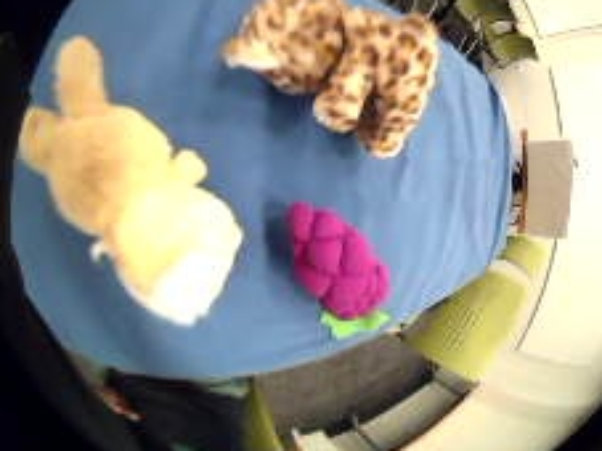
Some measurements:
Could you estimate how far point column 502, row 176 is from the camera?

32.0 cm

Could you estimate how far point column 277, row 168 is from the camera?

13.1 cm

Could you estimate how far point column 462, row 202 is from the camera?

24.9 cm

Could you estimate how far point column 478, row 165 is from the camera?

26.1 cm

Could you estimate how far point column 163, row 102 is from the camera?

9.3 cm

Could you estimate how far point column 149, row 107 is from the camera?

9.1 cm

